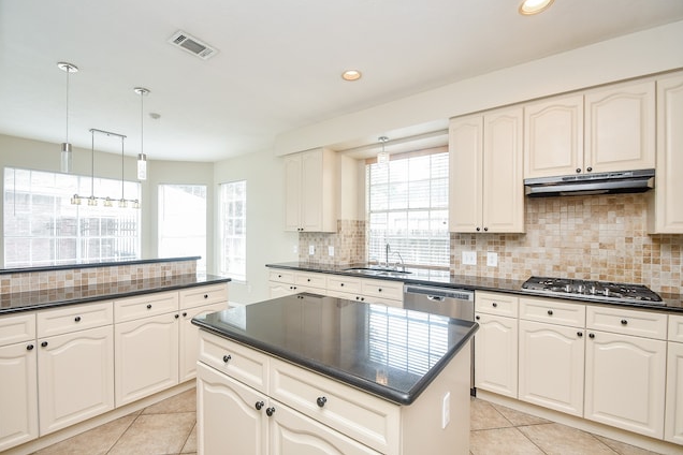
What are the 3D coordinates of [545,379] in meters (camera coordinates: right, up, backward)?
(1.49, -1.11, -2.23)

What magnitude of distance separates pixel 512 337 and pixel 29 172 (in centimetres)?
636

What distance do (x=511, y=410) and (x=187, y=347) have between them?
2740 mm

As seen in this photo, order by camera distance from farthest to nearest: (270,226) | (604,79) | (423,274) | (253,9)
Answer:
(270,226) > (423,274) > (604,79) > (253,9)

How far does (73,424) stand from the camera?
2083 mm

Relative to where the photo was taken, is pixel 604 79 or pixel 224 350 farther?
pixel 604 79

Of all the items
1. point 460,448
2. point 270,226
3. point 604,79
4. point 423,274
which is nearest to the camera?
point 460,448

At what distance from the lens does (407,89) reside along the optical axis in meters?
2.89

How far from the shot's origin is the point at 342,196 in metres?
4.00

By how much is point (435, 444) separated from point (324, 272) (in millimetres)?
2363

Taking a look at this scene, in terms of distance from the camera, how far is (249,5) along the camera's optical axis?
5.85 ft

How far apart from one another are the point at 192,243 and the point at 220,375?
504cm

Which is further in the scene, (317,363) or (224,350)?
(224,350)

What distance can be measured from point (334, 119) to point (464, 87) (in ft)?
4.94

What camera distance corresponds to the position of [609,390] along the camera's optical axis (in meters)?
2.01

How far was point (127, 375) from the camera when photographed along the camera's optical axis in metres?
2.32

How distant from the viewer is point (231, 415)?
1.41m

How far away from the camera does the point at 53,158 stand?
4.52 m

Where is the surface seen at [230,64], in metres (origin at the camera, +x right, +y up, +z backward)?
(-0.89, 1.30, -2.43)

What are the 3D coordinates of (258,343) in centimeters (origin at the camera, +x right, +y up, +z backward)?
(-35, -48, -127)

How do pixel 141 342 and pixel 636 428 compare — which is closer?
pixel 636 428

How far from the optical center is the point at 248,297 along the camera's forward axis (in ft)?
17.5

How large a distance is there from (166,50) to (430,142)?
2.54m
